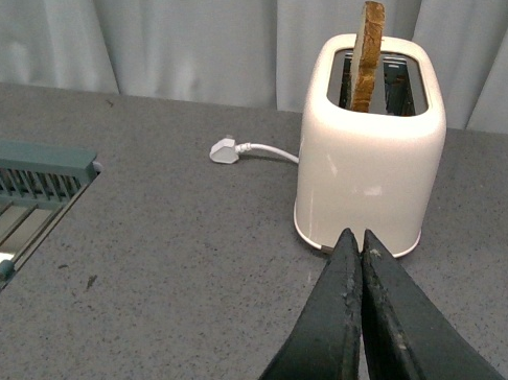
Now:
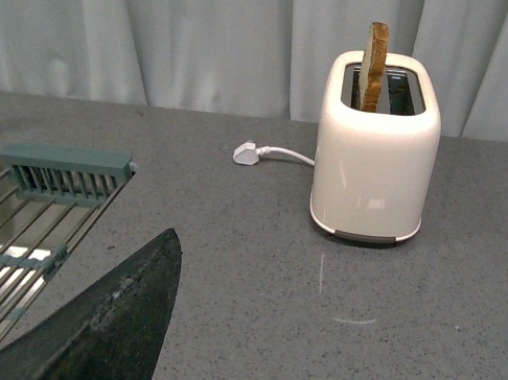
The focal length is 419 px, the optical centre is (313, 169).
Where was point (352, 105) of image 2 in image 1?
[341, 102]
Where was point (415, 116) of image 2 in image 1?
[415, 116]
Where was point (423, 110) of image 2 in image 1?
[425, 108]
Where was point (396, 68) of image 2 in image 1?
[394, 54]
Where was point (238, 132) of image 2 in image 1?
[218, 124]
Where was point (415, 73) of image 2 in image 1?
[416, 61]
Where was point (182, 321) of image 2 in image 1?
[138, 360]
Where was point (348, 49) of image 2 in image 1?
[338, 33]
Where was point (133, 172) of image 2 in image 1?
[98, 172]
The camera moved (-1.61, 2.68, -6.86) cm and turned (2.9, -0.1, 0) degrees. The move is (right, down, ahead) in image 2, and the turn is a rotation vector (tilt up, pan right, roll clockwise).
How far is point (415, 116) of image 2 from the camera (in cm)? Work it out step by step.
Match in image 1: (415, 116)
Lens distortion: small
Without the rotation = (415, 116) rotated by (-2.9, 0.1, 0) degrees = (415, 137)
Shift in y = 137 − 116 = 21 px
Pixels from centre = 137 − 169 = -32 px
Depth = (focal length × move down − pixels from centre × move ahead) / shift = (419 × 2.68 − (-32) × (-6.86)) / 21 = (1122.92 − 219.52) / 21 = 903.4 / 21 = 43.0 cm
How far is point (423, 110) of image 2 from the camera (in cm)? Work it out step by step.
Match in image 1: (425, 108)
Lens distortion: small
Without the rotation = (425, 108) rotated by (-2.9, 0.1, 0) degrees = (425, 129)
Shift in y = 129 − 110 = 19 px
Pixels from centre = 129 − 169 = -40 px
Depth = (focal length × move down − pixels from centre × move ahead) / shift = (419 × 2.68 − (-40) × (-6.86)) / 19 = (1122.92 − 274.4) / 19 = 848.52 / 19 = 44.7 cm
